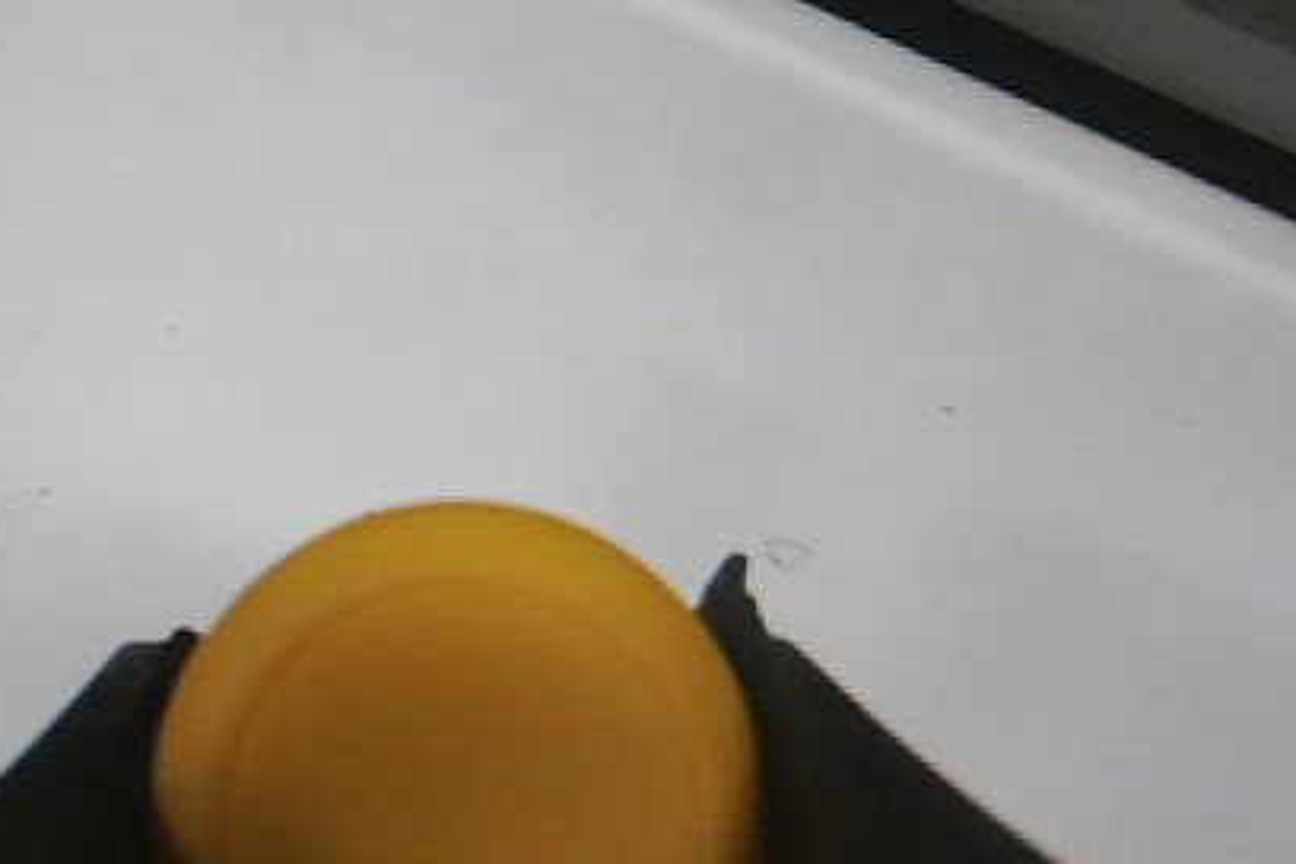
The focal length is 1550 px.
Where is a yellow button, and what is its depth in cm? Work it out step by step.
Position in the image: (455, 760)
Opposite edges: (160, 824), (754, 824)
Size in pixels = 754 − 160 = 594 px
Physical size ≈ 3.9 cm
Depth = focal length × physical size / size in pixels = 1550 × 3.9 / 594 = 10.2 cm
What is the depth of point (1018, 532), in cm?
32.1
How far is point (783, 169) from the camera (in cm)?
33.6
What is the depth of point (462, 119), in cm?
33.3
